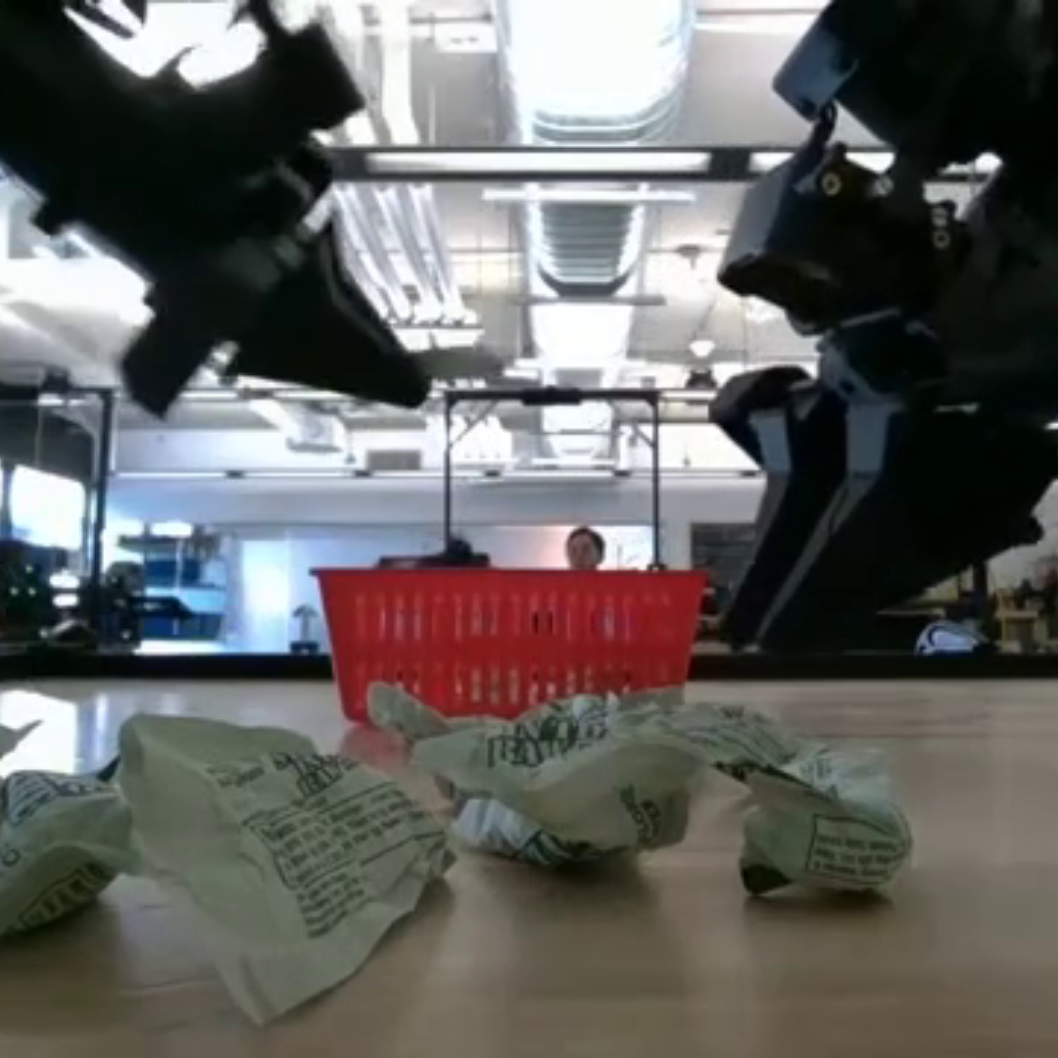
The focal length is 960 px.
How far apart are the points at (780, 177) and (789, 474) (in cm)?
8.9
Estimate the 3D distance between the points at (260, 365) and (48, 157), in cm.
9.4
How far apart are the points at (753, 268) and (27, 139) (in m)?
0.236
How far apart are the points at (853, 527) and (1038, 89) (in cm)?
15.0
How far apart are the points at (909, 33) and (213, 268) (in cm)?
21.3
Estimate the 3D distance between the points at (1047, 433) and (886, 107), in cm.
12.4
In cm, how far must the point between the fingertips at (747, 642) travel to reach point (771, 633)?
1.6
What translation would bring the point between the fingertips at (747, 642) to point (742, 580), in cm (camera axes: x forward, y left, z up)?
1.3, -0.1, 1.8
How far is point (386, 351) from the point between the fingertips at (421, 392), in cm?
2.7
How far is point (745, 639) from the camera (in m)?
0.296
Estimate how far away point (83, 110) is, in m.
0.309
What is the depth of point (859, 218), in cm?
24.6
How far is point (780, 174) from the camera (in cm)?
27.2
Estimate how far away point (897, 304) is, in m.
0.272
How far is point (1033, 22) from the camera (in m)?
0.281
